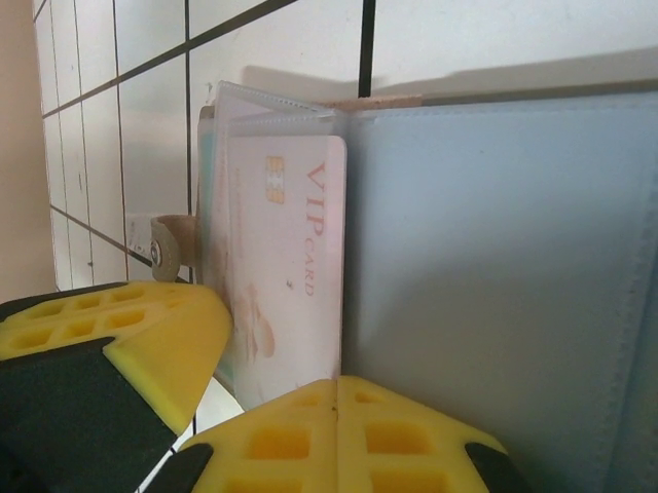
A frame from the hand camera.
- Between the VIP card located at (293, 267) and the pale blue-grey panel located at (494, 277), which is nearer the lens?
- The pale blue-grey panel
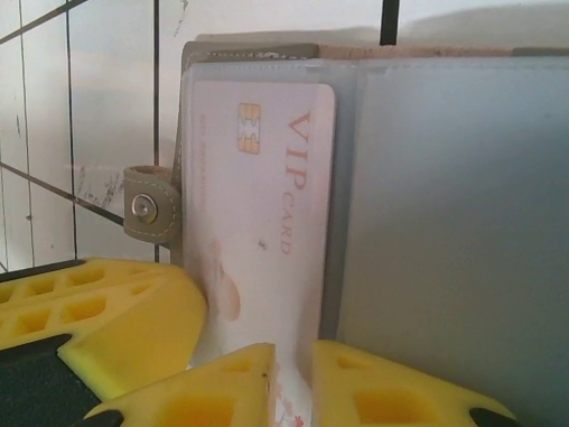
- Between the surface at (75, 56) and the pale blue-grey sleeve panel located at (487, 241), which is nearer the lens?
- The pale blue-grey sleeve panel located at (487, 241)
